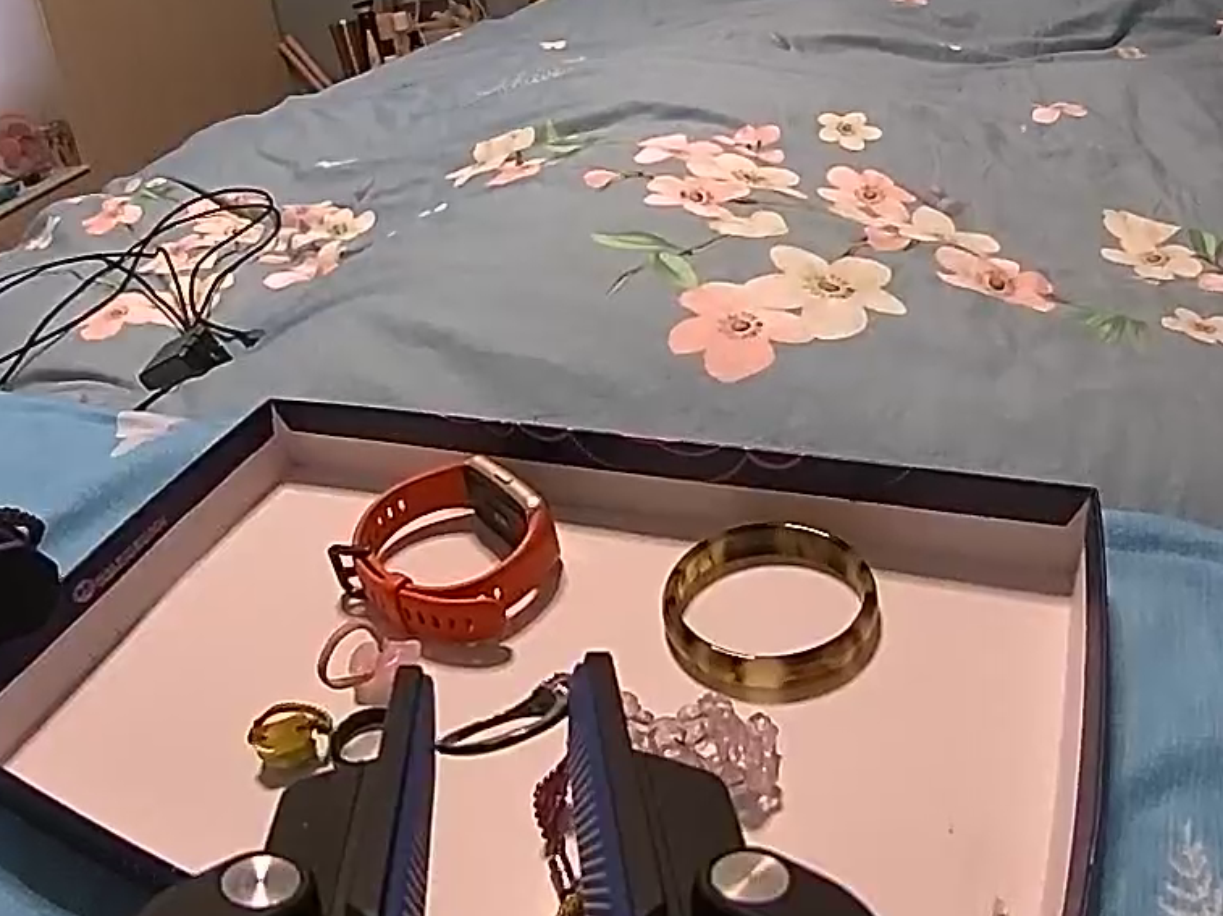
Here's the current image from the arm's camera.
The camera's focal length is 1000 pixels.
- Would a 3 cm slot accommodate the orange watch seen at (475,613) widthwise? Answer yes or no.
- no
